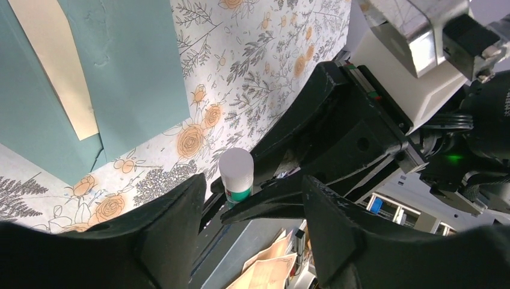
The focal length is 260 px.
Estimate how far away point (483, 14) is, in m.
0.477
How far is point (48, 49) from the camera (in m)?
0.159
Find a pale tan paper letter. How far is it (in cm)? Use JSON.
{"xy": [57, 65], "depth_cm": 16.6}
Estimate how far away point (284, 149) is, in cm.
18.3
